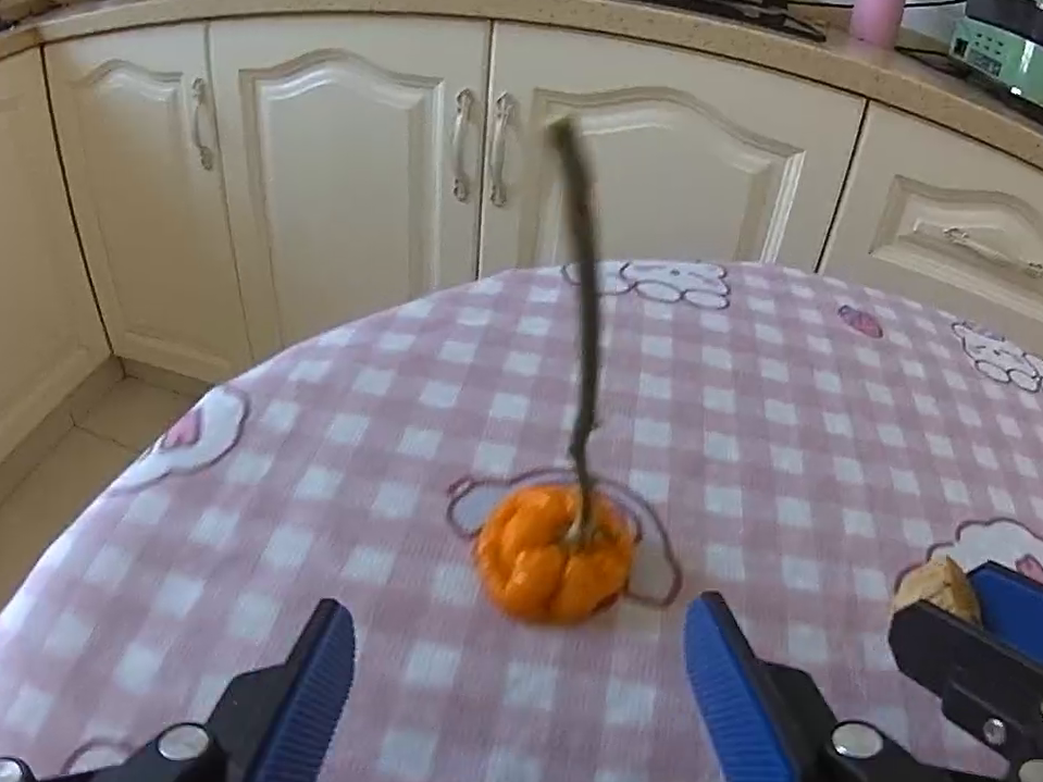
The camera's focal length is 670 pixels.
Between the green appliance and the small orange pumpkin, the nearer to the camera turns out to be the small orange pumpkin.
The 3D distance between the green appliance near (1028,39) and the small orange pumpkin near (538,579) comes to 0.915 metres.
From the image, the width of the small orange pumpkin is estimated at 0.041 metres.
